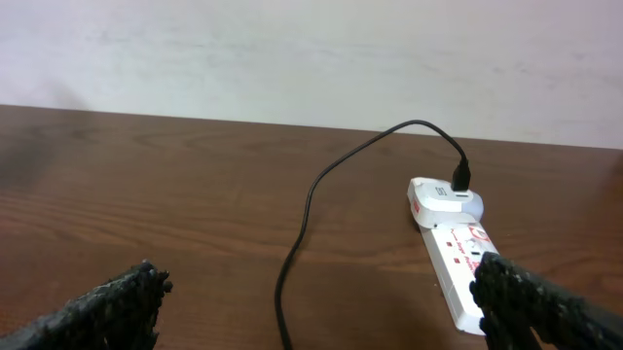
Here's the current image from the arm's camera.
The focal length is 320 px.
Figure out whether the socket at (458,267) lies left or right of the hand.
right
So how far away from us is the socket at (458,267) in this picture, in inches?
11.2
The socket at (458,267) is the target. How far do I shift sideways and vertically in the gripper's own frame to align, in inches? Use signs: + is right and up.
(5.3, -4.9)
